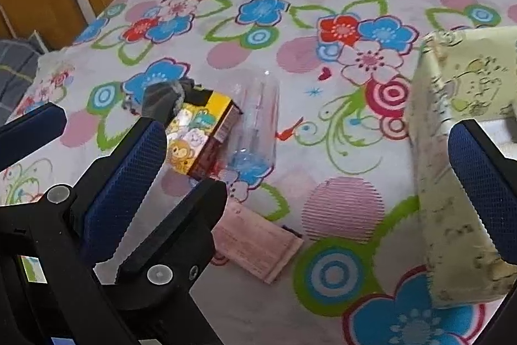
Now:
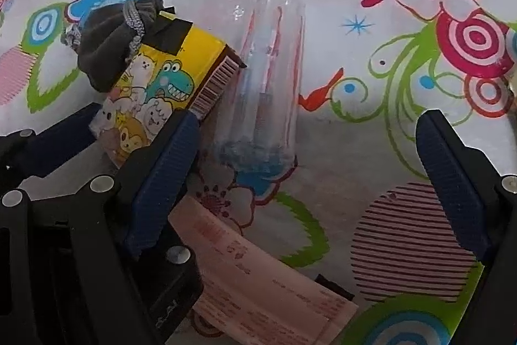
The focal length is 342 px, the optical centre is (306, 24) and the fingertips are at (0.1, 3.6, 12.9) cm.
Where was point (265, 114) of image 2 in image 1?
[256, 140]
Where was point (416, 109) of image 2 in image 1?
[345, 137]
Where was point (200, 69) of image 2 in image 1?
[219, 112]
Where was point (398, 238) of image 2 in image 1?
[330, 206]
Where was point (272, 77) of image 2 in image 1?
[258, 121]
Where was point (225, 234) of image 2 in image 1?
[231, 203]
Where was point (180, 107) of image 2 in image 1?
[209, 131]
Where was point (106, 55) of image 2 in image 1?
[161, 108]
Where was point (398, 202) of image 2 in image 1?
[331, 187]
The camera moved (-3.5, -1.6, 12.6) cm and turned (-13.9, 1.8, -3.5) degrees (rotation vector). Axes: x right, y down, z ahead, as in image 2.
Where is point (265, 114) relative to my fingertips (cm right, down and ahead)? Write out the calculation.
Same point in image 1: (256, 140)
Lens distortion: too large to triangulate
Estimated depth ≈ 14.6 cm
Right of the camera = (x - centre x) × depth / focal length = (265 - 306) × 14.6 / 342 = -1.8 cm
Down from the camera = (y - centre y) × depth / focal length = (114 - 24) × 14.6 / 342 = 3.8 cm
From the fingertips = (right, down, depth) - fingertips = (-1.8, 3.8, 14.6) - (0.1, 3.6, 12.9) = (-1.9, 0.2, 1.7) cm
Between the fingers? no
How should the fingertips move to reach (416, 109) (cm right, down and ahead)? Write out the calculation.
Same point in image 1: (345, 137)
Lens distortion: small
Without the rotation = (345, 137) rotated by (13.9, -1.8, 3.5) degrees = (328, 52)
Shift in x = 328 - 416 = -88 px
Pixels from centre = 328 - 306 = 22 px
Depth = (focal length × move right - pixels from centre × move ahead) / shift = (342 × (-3.5) - 22 × 12.6) / (-88) = (-1197 - 277.2) / (-88) = -1474.2 / (-88) = 16.8 cm
Right of the camera ≈ 5.7 cm
Down from the camera ≈ 4.4 cm
From the fingertips = (right, down, depth) - fingertips = (5.7, 4.4, 16.8) - (0.1, 3.6, 12.9) = (5.6, 0.8, 3.9) cm
Between the fingers? no
